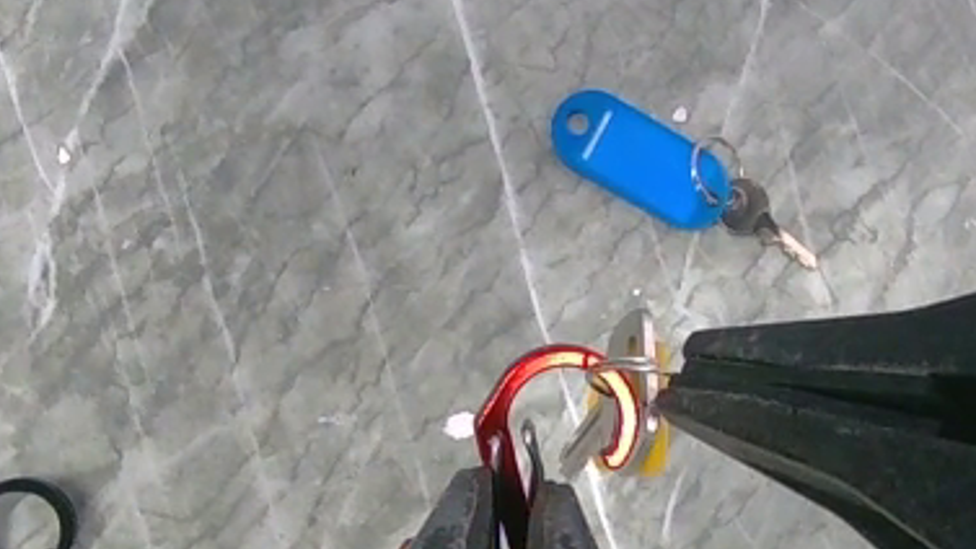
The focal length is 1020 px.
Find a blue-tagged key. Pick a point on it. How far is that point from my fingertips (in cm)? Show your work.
Where the fingertips would meet: pixel (572, 507), depth ≈ 14.9 cm
Blue-tagged key: pixel (604, 138), depth ≈ 25.4 cm
Forward = object depth - fingertip depth = 25.4 - 14.9 = 10.5 cm
Right of the fingertips ≈ 0.9 cm
Down from the fingertips ≈ -7.9 cm
Straight-line distance = √(forward² + right² + down²) = √(10.5² + 0.9² + (-7.9)²) = 13.2 cm
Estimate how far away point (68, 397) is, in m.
0.228
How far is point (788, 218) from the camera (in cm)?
26.6
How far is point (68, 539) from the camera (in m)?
0.221
